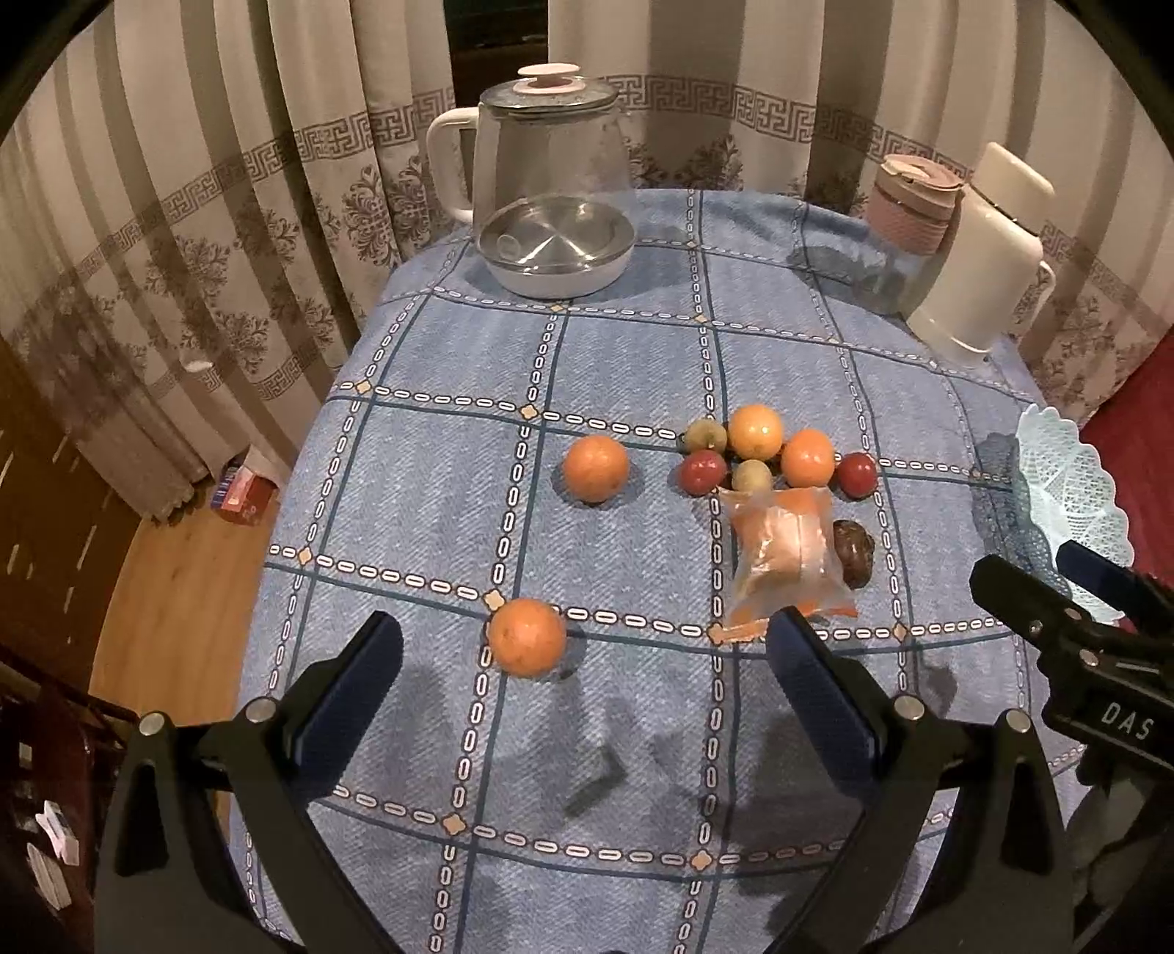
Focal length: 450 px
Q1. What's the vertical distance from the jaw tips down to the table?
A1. 10.9 centimetres

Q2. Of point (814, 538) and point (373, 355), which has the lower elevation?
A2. Point (373, 355)

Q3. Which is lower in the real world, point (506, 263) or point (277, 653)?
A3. Point (277, 653)

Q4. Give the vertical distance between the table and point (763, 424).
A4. 2.7 centimetres

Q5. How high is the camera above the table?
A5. 23.9 centimetres

